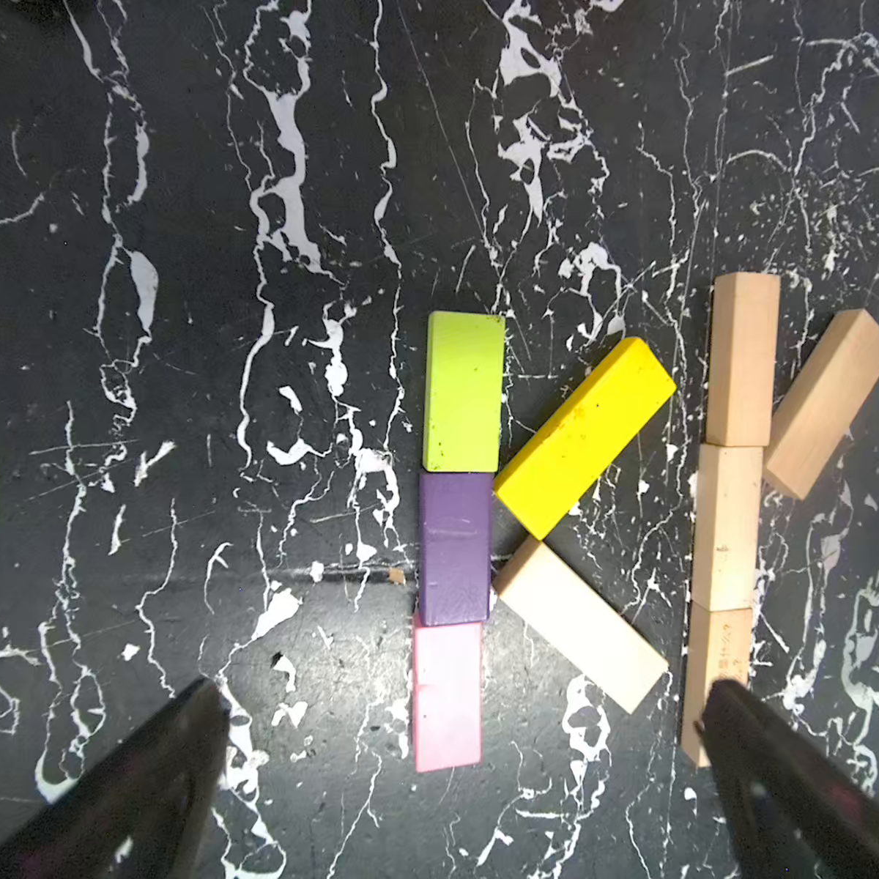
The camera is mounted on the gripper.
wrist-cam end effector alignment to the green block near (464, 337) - left: 0.1 inches; up: 1.2 inches
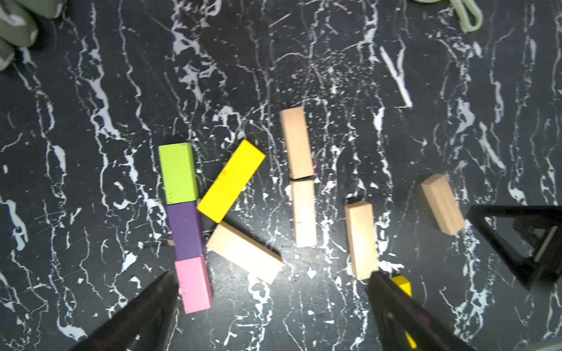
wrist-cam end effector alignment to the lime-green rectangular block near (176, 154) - left: 4.2 inches; up: 0.3 inches
